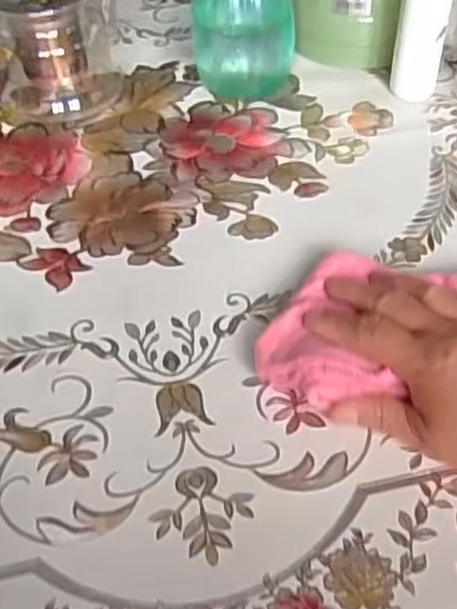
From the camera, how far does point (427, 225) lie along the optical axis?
1.580 ft

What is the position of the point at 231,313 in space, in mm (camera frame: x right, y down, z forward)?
(3, 8, 436)

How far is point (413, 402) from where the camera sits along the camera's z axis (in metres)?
0.351

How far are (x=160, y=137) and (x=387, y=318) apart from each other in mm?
272

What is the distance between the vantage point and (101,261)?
1.544 ft

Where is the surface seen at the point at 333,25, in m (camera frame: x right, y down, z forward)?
(0.090, -0.229, 0.600)

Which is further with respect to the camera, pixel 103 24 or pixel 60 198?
pixel 103 24

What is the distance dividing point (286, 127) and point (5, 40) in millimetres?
216

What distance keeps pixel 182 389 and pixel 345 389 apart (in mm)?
96

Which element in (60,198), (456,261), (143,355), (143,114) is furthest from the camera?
(143,114)

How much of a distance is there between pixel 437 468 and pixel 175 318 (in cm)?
18.6

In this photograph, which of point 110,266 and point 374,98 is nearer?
point 110,266

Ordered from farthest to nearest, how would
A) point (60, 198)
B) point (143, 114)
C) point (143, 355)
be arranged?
point (143, 114) > point (60, 198) > point (143, 355)

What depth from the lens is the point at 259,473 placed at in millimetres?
358

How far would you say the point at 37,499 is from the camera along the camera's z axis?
0.355m

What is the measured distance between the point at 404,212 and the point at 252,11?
0.634 ft

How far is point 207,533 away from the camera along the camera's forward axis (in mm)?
336

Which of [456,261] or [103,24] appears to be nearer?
[456,261]

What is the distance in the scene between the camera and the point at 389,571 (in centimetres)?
31.5

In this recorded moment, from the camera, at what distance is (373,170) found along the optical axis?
20.64 inches

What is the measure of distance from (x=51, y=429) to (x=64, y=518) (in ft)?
0.185

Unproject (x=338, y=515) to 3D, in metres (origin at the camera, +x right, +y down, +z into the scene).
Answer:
(0.057, 0.110, 0.338)

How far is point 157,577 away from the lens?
1.055 ft
